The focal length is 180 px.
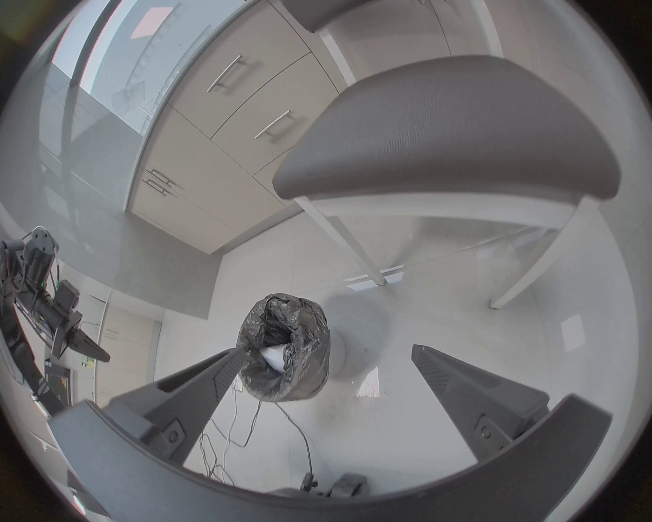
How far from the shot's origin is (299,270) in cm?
76.2

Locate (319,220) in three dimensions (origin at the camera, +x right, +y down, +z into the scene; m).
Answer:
(-0.010, -0.069, 0.288)

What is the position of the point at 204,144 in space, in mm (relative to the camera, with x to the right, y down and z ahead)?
(-455, -439, 500)

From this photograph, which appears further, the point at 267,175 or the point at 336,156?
the point at 267,175

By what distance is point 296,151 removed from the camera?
209 millimetres

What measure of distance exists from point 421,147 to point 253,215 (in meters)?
0.901

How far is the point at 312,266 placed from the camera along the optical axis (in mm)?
726

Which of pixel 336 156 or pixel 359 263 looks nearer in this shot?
pixel 336 156

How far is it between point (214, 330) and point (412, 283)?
1.119 m

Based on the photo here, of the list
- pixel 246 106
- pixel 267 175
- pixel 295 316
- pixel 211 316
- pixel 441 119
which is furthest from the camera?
pixel 211 316

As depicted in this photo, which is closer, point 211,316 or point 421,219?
point 421,219

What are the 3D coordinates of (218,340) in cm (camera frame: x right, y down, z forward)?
(-62.5, 45.3, 87.7)

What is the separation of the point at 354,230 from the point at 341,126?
52.8 cm

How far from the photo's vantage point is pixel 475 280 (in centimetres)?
39.0

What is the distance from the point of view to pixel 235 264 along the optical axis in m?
1.108

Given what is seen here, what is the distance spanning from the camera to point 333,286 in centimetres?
63.2

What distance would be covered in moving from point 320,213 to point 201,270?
1.208 meters

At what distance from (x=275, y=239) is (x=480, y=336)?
96.8cm

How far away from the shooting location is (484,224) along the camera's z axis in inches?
16.70

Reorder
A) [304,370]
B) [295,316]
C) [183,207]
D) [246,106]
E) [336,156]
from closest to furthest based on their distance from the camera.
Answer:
[336,156], [304,370], [295,316], [246,106], [183,207]

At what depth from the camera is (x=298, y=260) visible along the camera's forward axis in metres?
0.787

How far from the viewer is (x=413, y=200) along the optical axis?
6.29 inches

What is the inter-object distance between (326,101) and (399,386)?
0.849 m
